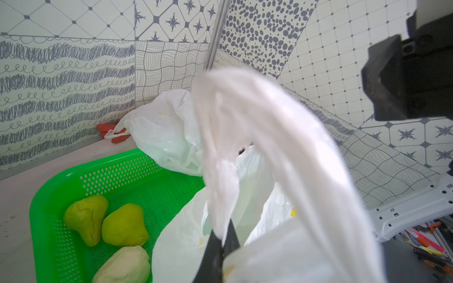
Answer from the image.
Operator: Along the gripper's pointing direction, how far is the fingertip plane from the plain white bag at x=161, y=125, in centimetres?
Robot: roughly 34.8 cm
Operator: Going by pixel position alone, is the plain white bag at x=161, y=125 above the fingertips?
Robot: yes
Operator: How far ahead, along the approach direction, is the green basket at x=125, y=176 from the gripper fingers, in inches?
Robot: roughly 9.8 in
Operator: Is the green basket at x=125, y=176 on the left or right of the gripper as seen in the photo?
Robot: left
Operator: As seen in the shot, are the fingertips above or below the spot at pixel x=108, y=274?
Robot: above
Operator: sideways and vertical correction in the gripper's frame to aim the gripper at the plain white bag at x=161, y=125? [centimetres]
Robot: left by 17.2 cm; down by 8.4 cm
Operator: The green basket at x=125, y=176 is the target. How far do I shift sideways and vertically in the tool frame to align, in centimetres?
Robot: left by 24.2 cm; down by 17.0 cm
